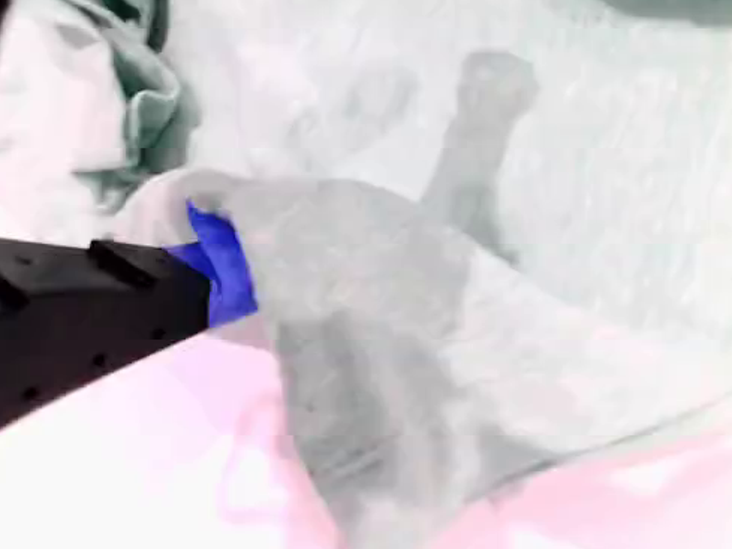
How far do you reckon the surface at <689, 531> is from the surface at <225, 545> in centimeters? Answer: 11.7
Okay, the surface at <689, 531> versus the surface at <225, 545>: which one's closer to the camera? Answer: surface at <689, 531>
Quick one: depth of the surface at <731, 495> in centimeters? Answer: 9.6
